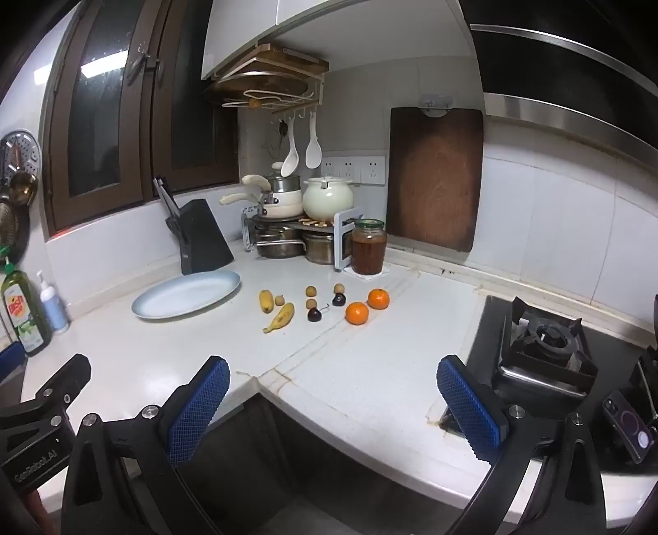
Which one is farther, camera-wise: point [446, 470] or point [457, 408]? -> point [446, 470]
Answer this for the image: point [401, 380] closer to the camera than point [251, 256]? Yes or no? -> yes
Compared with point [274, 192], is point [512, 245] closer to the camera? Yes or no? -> yes
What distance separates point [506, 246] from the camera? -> 0.566 m
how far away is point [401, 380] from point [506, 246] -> 0.487 m
